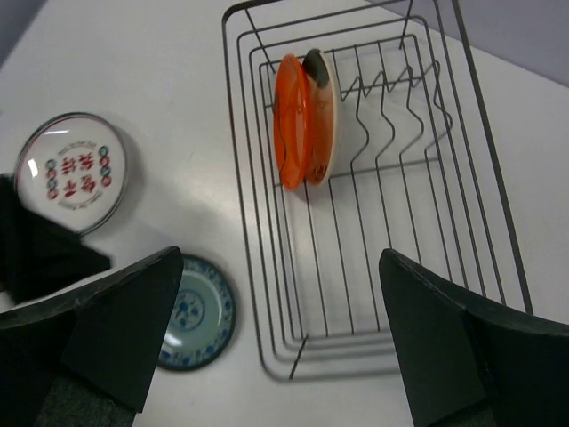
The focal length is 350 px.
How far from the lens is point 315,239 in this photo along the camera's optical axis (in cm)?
44.6

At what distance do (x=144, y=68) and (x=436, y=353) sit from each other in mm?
563

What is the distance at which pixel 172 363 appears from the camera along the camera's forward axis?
443 millimetres

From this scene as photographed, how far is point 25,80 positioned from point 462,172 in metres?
0.667

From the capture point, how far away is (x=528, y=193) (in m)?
0.421

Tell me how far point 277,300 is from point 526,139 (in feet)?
1.216

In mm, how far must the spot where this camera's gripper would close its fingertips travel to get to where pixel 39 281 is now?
244

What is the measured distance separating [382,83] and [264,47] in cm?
16.9

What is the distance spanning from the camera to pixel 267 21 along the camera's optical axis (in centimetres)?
50.3

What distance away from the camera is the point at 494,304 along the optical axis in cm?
8.3

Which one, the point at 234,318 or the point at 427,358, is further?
the point at 234,318

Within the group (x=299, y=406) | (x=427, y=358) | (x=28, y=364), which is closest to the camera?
(x=28, y=364)

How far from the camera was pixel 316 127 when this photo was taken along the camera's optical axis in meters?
0.350

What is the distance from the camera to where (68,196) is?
0.490 meters

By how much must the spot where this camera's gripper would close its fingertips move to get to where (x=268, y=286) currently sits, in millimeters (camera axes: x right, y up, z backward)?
(-24, -78, -298)

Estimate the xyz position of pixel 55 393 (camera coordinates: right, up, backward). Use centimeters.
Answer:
(-4.9, -3.8, -7.1)

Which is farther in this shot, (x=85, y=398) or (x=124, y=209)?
(x=124, y=209)

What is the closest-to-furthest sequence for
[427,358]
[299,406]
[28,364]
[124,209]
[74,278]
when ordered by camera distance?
[28,364] < [427,358] < [74,278] < [299,406] < [124,209]

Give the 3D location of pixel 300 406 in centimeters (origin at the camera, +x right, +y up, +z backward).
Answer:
(0.9, -23.7, -42.0)

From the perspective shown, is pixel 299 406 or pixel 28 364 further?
pixel 299 406

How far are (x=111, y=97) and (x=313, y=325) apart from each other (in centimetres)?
44.1

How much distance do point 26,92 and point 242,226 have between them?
0.418 m

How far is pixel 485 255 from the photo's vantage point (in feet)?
1.364

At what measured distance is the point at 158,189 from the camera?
1.604 ft

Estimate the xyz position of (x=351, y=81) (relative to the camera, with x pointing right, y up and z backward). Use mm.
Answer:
(80, 175, -469)

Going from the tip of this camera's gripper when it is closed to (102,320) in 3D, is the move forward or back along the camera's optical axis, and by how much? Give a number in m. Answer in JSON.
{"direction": "back", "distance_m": 0.061}

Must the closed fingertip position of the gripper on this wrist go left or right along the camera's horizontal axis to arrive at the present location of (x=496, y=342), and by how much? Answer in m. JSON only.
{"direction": "right", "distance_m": 0.042}
